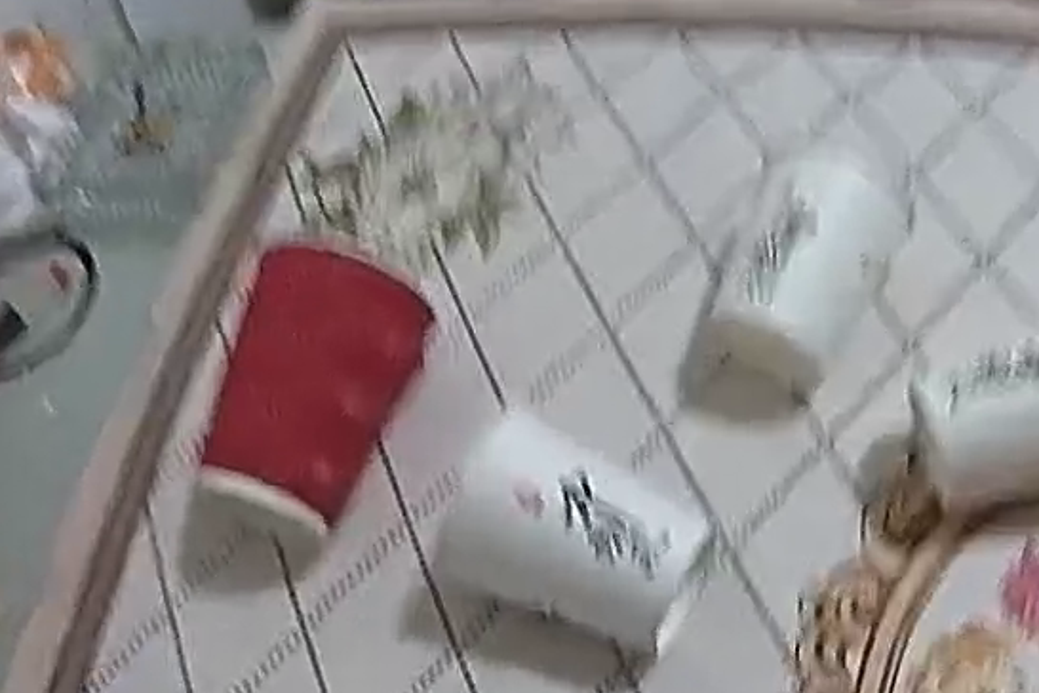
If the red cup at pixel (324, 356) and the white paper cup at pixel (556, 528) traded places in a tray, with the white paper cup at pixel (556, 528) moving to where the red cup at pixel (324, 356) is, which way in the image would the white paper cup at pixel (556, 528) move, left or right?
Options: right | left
left
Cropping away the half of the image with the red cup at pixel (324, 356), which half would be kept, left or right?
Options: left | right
right
